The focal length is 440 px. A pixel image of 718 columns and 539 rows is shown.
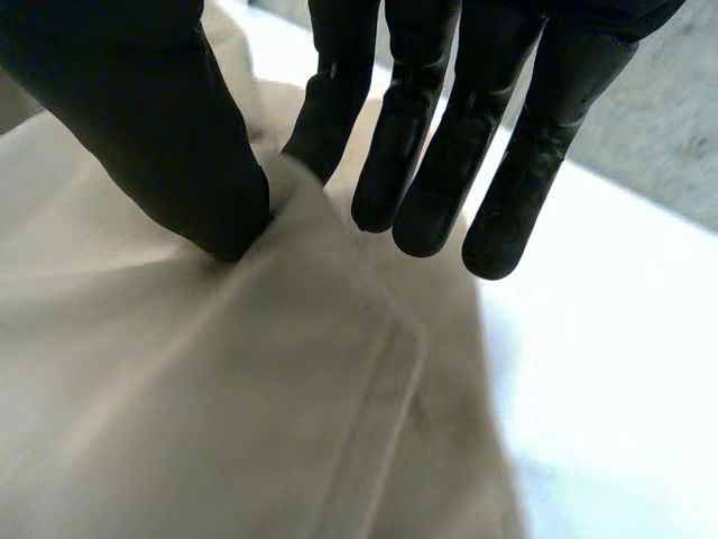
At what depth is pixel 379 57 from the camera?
2.307ft

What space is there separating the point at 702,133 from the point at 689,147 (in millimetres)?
18

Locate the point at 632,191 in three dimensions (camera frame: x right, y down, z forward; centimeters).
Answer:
(33.4, -9.0, 52.9)

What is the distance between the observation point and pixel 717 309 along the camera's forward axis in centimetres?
28.0

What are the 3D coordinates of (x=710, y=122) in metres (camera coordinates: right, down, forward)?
(0.379, -0.152, 0.467)

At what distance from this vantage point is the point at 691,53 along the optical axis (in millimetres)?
464

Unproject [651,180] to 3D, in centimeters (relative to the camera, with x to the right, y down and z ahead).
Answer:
(34.7, -10.0, 51.4)

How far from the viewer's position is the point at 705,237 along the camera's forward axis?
17.44 inches

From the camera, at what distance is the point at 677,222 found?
17.96 inches

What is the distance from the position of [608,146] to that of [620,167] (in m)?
0.030

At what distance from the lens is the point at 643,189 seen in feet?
1.710

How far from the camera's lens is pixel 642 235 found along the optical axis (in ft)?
1.226

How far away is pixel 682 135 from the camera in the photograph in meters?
0.485

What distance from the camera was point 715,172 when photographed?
47.5cm
